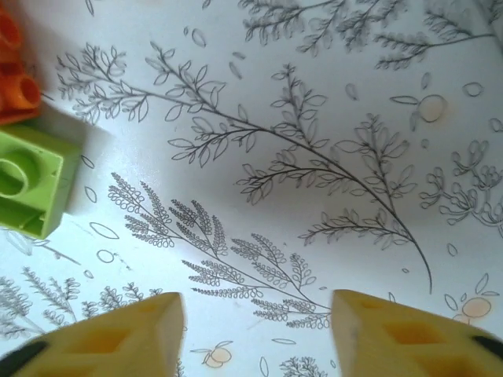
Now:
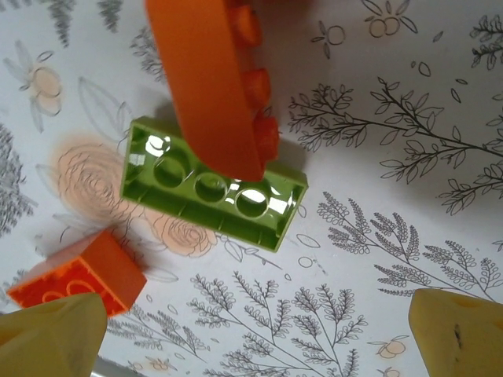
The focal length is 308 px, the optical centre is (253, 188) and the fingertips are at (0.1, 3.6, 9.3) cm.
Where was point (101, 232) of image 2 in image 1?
out of view
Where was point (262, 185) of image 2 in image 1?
[17, 155]
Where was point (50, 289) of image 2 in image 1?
out of view
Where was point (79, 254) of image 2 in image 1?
out of view
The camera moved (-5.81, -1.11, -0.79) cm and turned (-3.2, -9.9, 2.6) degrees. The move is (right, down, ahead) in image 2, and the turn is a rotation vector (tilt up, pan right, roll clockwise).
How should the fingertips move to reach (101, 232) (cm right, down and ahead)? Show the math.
Same point in image 1: out of view, so can't triangulate
Depth ≈ 13.4 cm
Right of the camera = (x − centre x) × depth / focal length = (101 − 253) × 13.4 / 308 = -6.6 cm
Down from the camera = (y − centre y) × depth / focal length = (232 − 188) × 13.4 / 308 = 1.9 cm
Offset = (right, down, depth) − fingertips = (-6.6, 1.9, 13.4) − (0.1, 3.6, 9.3) = (-6.7, -1.7, 4.1) cm
Between the fingers? no
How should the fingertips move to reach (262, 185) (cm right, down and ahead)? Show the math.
Same point in image 1: (17, 155)
Lens distortion: small
Without the rotation = (17, 155) rotated by (3.2, 9.9, -2.6) degrees = (90, 150)
Disparity in x = 90 − 262 = -172 px
Pixels from centre = 90 − 253 = -163 px
Depth = (focal length × move right − pixels from centre × move ahead) / disparity = (308 × (-5.81) − (-163) × (-0.79)) / (-172) = (-1789.48 − 128.77) / (-172) = -1918.25 / (-172) = 11.2 cm
Right of the camera = (x − centre x) × depth / focal length = (262 − 253) × 11.2 / 308 = 0.3 cm
Down from the camera = (y − centre y) × depth / focal length = (185 − 188) × 11.2 / 308 = -0.1 cm
Offset = (right, down, depth) − fingertips = (0.3, -0.1, 11.2) − (0.1, 3.6, 9.3) = (0.2, -3.7, 1.9) cm
Between the fingers? no
